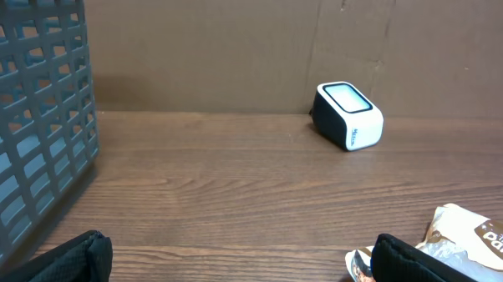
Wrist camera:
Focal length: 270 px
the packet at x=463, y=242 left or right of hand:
Right.
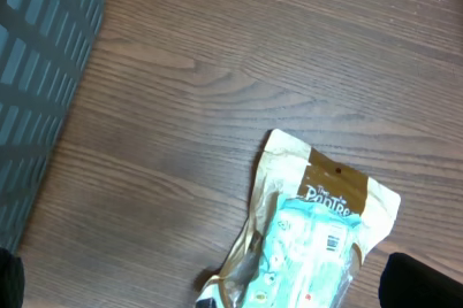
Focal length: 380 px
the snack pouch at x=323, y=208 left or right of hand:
Right.
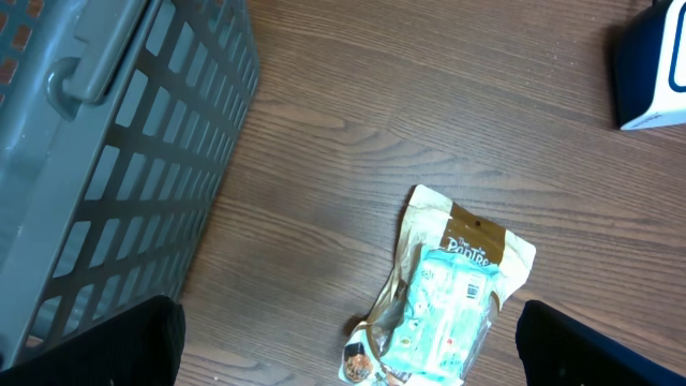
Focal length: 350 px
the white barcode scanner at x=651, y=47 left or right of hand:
Right.
